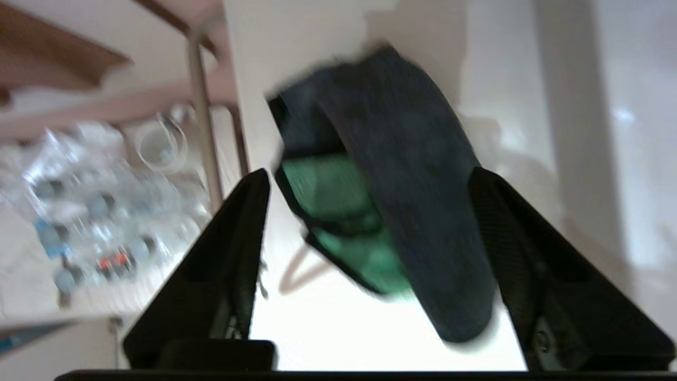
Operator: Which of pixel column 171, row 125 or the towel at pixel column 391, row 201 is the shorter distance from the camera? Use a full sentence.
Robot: Between pixel column 171, row 125 and the towel at pixel column 391, row 201, the one that comes first in depth is the towel at pixel column 391, row 201.
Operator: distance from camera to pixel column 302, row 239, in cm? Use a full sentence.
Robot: From the viewpoint of this photo, pixel column 302, row 239 is 26.9cm away.
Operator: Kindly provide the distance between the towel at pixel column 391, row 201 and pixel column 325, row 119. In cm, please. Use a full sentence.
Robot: The straight-line distance between the towel at pixel column 391, row 201 and pixel column 325, row 119 is 7.0cm.
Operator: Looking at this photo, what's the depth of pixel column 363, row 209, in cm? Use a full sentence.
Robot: The distance from the camera to pixel column 363, row 209 is 23.6cm.
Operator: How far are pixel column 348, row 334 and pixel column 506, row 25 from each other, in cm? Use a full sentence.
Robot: Taking depth into account, pixel column 348, row 334 and pixel column 506, row 25 are 26.0cm apart.
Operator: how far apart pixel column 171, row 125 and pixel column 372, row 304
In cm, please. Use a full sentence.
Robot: The direct distance between pixel column 171, row 125 and pixel column 372, row 304 works out to 52.1cm.
